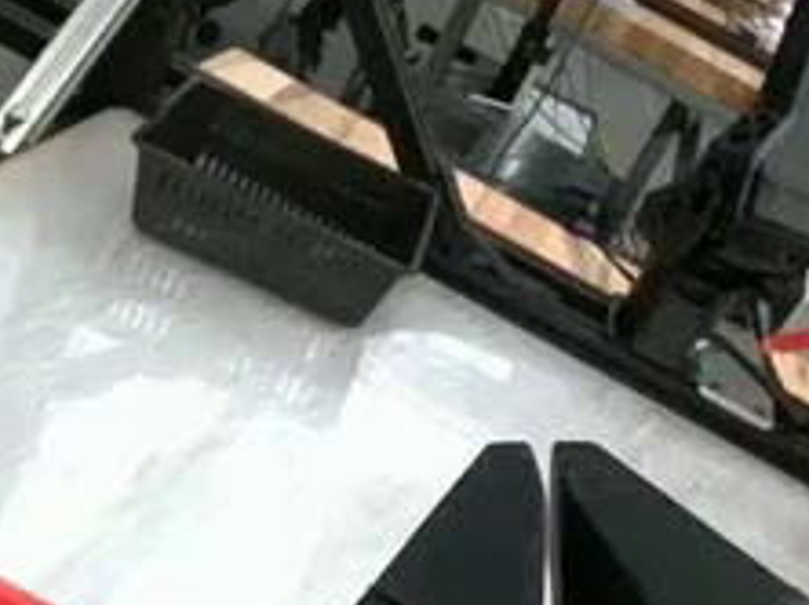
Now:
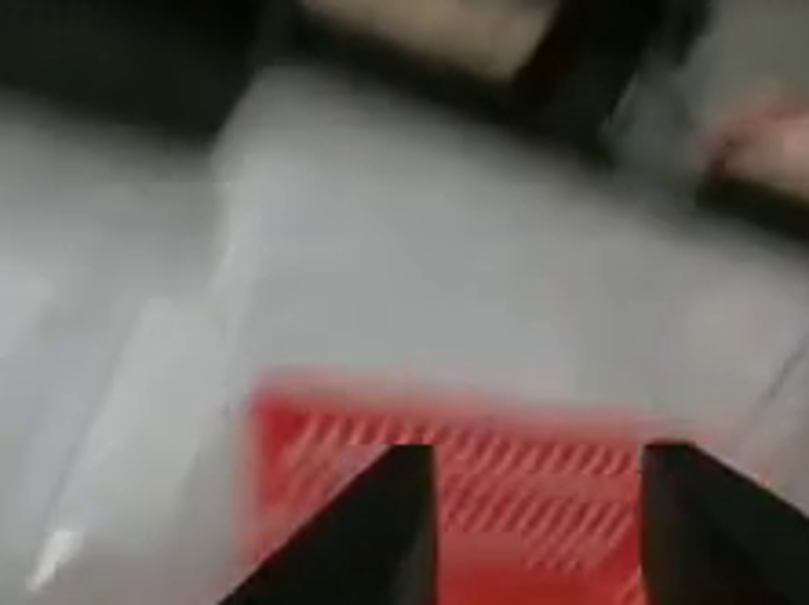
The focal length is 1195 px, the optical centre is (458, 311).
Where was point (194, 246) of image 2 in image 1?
[335, 394]
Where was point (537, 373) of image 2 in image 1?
hidden
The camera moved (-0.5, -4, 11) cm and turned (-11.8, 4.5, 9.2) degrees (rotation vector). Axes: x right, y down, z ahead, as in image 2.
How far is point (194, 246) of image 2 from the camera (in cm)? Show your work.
In image 1: (335, 394)
Lens distortion: small
Without the rotation = (335, 394) rotated by (11.8, -4.5, -9.2) degrees = (234, 174)
Parallax in y = 174 - 246 = -72 px
Pixels from centre = 174 - 311 = -137 px
Depth = (focal length × move down - pixels from centre × move ahead) / parallax = (1195 × (-4) - (-137) × 11) / (-72) = (-4780 - (-1507)) / (-72) = -3273 / (-72) = 45.5 cm
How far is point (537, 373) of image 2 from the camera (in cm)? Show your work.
In image 1: hidden, so can't triangulate
Estimated depth ≈ 46.0 cm
